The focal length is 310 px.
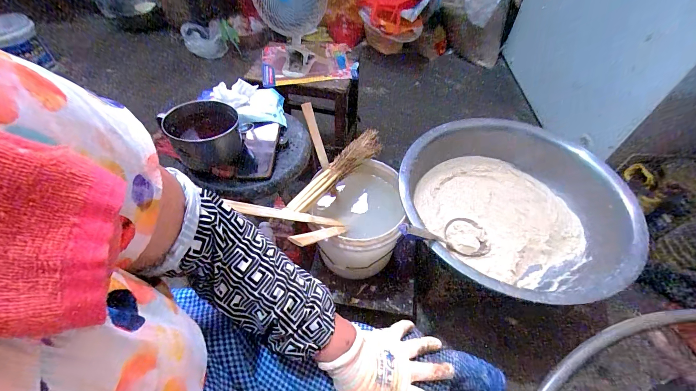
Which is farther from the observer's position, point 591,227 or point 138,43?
point 138,43

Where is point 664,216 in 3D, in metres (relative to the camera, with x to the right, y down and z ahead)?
(1.034, 0.069, 1.000)

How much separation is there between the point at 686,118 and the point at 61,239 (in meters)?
1.416

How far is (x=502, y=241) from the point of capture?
0.766 meters

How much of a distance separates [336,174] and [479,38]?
5.777ft

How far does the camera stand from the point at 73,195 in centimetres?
14.2

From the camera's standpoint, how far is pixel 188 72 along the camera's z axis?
2029mm

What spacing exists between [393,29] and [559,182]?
3.734ft

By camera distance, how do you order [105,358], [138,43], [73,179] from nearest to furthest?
[73,179] < [105,358] < [138,43]

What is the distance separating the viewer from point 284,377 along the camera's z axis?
382 millimetres

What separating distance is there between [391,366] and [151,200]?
334 millimetres

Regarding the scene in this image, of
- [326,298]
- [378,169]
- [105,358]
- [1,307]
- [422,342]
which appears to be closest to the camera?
[1,307]

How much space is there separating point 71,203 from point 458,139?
908 mm

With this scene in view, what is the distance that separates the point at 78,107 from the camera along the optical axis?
189 mm

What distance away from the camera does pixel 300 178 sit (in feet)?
2.295

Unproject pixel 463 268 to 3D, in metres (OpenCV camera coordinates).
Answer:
(0.231, 0.145, 0.611)

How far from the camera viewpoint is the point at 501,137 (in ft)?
2.973

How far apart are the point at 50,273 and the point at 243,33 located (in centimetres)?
222.1

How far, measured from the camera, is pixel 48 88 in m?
0.177

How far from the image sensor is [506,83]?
64.41 inches

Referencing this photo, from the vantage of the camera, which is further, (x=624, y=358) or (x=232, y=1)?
(x=232, y=1)

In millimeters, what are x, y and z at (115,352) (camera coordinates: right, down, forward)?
(-135, 91, 177)
